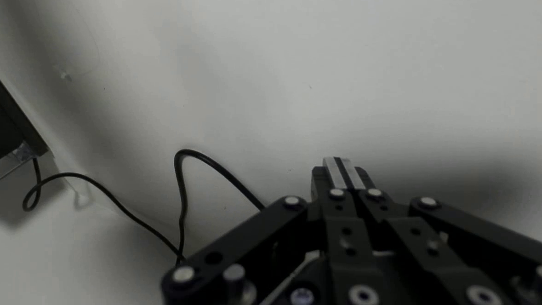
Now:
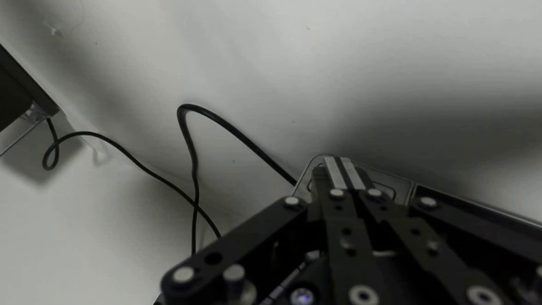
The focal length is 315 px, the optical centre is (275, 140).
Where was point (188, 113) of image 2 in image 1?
[185, 158]
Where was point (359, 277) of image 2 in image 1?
on the gripper
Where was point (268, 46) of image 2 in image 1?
[272, 100]
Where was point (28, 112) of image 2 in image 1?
[15, 151]
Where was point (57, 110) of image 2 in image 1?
[46, 150]
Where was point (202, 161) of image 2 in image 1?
[192, 207]
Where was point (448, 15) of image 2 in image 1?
[431, 84]
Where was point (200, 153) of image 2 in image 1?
[191, 199]
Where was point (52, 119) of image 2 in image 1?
[38, 159]
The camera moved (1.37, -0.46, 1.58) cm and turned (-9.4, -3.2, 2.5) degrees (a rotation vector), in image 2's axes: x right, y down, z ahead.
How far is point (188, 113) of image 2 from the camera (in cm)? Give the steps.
In image 1: (185, 158)
Lens distortion: small
With the camera's turn undone = (185, 158) rotated by (9.4, 3.2, -2.5) degrees = (203, 110)
Parallax in x = 203 - 188 = 15 px
Pixels from centre = 203 - 275 = -72 px
Depth = (focal length × move right - pixels from centre × move ahead) / parallax = (315 × 1.37 - (-72) × 1.58) / 15 = (431.55 - (-113.76)) / 15 = 545.31 / 15 = 36.4 cm
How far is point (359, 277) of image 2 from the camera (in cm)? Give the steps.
In image 1: it moves with the camera, so can't triangulate
Depth ≈ 7.7 cm
